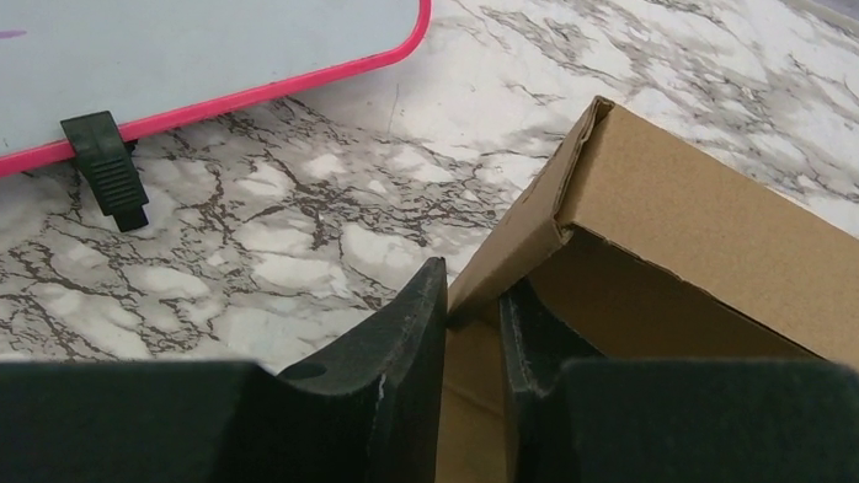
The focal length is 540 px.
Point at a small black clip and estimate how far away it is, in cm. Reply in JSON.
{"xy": [103, 165], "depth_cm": 16.2}
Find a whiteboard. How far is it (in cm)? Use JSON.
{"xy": [169, 11], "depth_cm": 17.3}
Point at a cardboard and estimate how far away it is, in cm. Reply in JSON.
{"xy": [683, 264], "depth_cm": 9.0}
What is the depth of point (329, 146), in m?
0.230
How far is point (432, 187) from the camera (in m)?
0.237
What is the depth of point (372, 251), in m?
0.212
